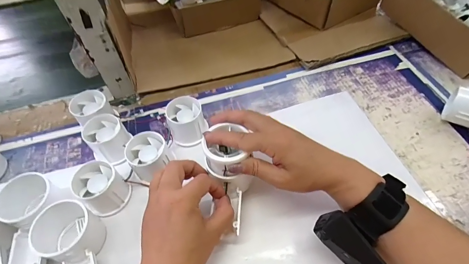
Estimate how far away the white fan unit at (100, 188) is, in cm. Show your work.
Edges: (80, 167), (122, 209)
Actual size ~ 7.4 cm
Size in the image = sqrt((122 - 80)**2 + (209 - 167)**2) = 59 px
Focal length ~ 270 px
Depth = focal length * actual size / size in the image = 270 * 7.4 / 59 = 33.9 cm
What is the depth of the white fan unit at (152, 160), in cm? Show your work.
Edges: (131, 168), (163, 138)
Actual size ~ 5.9 cm
Size in the image = sqrt((163 - 131)**2 + (168 - 138)**2) = 44 px
Depth = focal length * actual size / size in the image = 270 * 5.9 / 44 = 36.2 cm
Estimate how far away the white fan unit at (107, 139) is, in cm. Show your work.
Edges: (91, 118), (125, 161)
Actual size ~ 7.7 cm
Size in the image = sqrt((125 - 91)**2 + (161 - 118)**2) = 55 px
Depth = focal length * actual size / size in the image = 270 * 7.7 / 55 = 37.8 cm
